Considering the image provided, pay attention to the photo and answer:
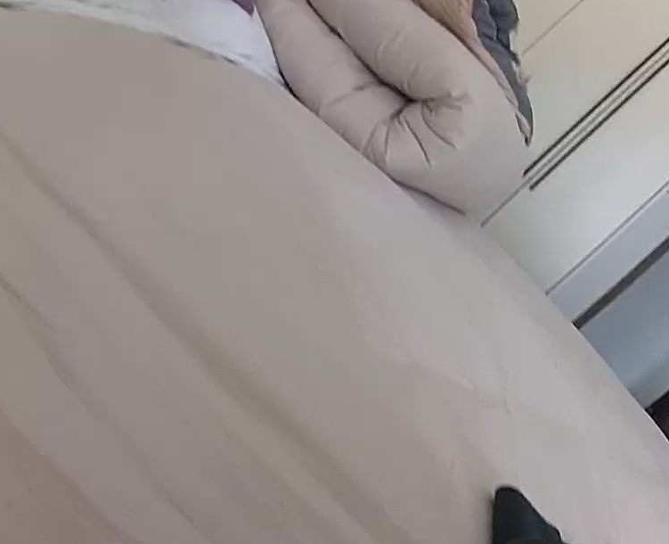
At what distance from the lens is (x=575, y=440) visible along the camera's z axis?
54.7cm

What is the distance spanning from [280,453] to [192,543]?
0.068 meters

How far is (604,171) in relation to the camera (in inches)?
77.22

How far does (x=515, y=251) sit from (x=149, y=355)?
2.053 metres

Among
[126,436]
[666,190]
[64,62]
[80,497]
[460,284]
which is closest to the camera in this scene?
[80,497]

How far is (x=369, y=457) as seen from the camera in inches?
10.22

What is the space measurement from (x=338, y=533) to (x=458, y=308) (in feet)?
1.345

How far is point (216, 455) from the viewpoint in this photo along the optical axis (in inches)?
7.61

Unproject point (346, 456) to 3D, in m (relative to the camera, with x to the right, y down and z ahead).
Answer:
(0.006, 0.086, 0.248)

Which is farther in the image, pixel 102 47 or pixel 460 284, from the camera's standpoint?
pixel 460 284

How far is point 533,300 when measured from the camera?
1033 mm

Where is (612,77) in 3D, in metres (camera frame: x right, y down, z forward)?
(1.090, -0.846, 1.927)

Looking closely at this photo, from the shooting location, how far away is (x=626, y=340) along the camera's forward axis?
3.123 m

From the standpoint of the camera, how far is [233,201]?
38.8 cm

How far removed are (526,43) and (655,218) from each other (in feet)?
2.989

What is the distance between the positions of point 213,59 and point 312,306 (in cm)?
53.1

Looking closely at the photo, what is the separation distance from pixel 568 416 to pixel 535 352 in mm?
133

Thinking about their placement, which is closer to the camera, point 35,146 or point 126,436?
point 126,436

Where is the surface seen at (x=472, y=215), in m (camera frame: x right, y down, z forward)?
(0.315, -0.138, 1.241)

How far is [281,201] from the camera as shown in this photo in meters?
0.453

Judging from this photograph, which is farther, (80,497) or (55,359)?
(55,359)

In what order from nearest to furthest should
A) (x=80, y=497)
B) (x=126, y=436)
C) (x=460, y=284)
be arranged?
(x=80, y=497) < (x=126, y=436) < (x=460, y=284)

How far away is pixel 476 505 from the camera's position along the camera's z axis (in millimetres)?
295
